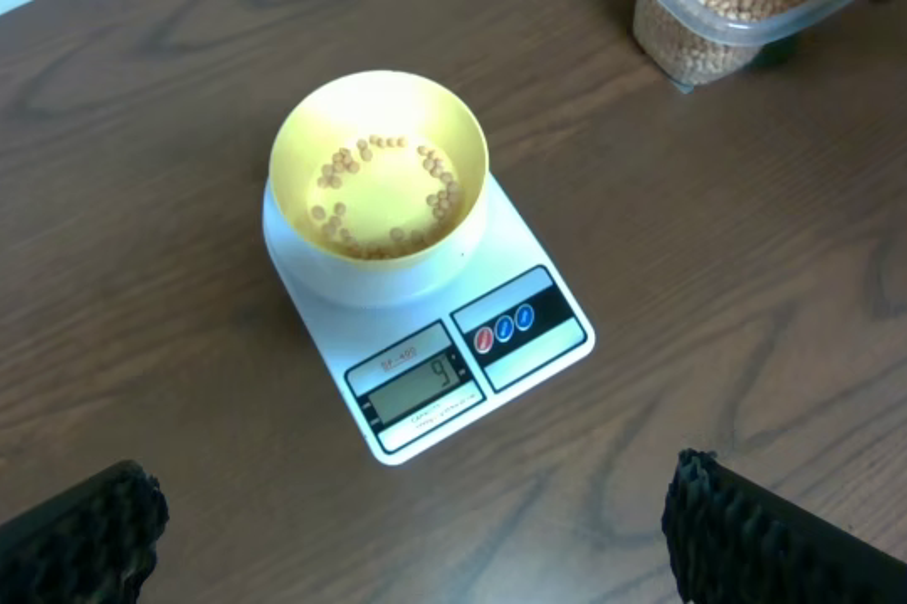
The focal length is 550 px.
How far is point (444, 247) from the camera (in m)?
0.29
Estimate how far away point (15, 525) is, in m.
0.07
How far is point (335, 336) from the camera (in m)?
0.33
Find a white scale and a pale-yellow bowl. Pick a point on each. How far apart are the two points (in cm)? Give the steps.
White scale: pixel (435, 358), depth ≈ 32.7 cm
Pale-yellow bowl: pixel (387, 103), depth ≈ 33.0 cm
Gap in the image plane ≈ 15.7 cm
Depth gap = 33.0 - 32.7 = 0.3 cm
Total distance = √(gap in the image plane² + depth gap²) = √(15.7² + 0.3²) = 15.7 cm
